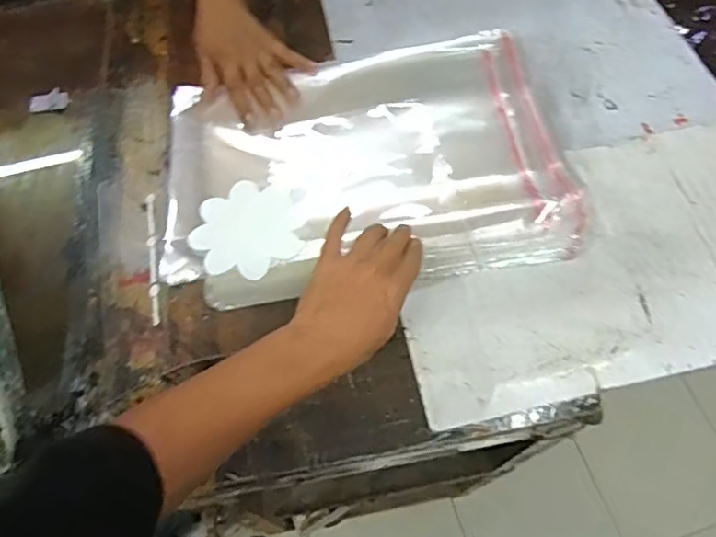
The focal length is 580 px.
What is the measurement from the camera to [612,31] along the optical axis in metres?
0.757

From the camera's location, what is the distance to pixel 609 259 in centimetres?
61.2

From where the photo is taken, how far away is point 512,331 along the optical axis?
0.580 meters

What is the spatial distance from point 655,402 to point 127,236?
1152 millimetres

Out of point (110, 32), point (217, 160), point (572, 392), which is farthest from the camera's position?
point (110, 32)

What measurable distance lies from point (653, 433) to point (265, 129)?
1.096 metres

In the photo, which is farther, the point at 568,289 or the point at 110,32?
the point at 110,32

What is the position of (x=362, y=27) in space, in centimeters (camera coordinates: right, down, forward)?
(0.6, -34.9, 78.5)

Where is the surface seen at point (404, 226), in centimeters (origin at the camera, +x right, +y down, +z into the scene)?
(4.6, -4.5, 56.4)

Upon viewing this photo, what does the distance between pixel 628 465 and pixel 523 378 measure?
89.9 centimetres

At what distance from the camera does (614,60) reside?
0.734 metres

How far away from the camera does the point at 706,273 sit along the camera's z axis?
0.610 meters

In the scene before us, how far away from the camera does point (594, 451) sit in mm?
1327

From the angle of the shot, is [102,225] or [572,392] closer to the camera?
[572,392]

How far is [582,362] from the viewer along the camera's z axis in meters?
0.567

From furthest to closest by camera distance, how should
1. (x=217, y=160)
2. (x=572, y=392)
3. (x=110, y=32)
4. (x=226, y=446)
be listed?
(x=110, y=32) → (x=217, y=160) → (x=572, y=392) → (x=226, y=446)

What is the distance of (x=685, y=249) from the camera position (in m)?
0.621

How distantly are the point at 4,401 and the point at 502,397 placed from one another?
0.423 meters

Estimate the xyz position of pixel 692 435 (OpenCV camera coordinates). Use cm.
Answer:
(69.0, 33.1, 125.5)

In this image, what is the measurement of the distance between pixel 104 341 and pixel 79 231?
0.139 meters

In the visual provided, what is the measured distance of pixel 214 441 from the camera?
430 millimetres

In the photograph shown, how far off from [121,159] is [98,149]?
3.8cm

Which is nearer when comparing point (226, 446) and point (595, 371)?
point (226, 446)
